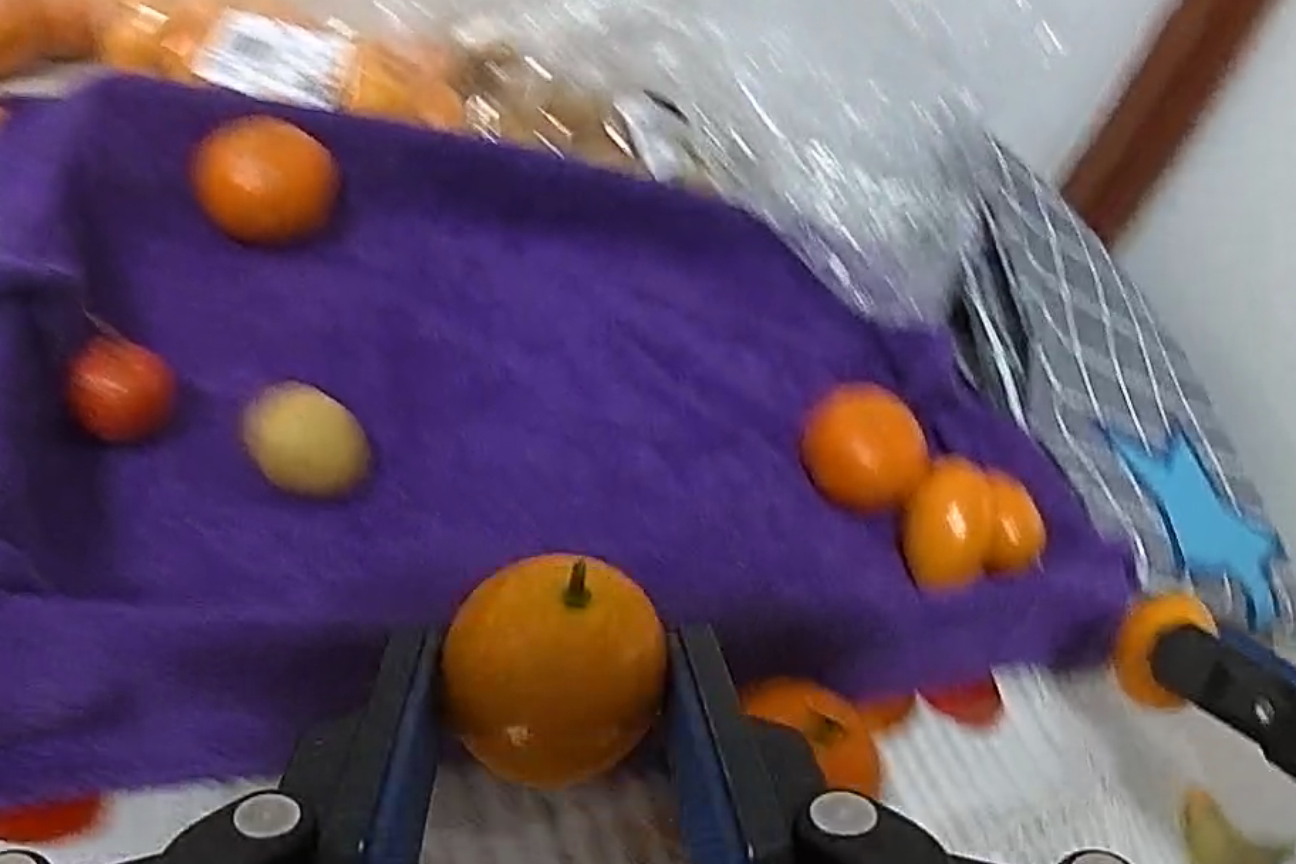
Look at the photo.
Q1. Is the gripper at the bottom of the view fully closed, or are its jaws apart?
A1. Its jaws are apart.

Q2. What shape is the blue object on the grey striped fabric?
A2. Roughly star-shaped.

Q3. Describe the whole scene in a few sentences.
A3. Several orange fruits, a small red item and a pale yellowish, rounded item lie on and around a purple cloth. A gripper is at the bottom of the view, and another dark gripper-like part is at the right edge. Clear plastic packaging with orange items and a white label is in the blurry background.

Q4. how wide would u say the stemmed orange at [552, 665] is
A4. 2.9 centimeters.

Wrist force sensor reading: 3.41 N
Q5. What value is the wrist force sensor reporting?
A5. 3.41 N

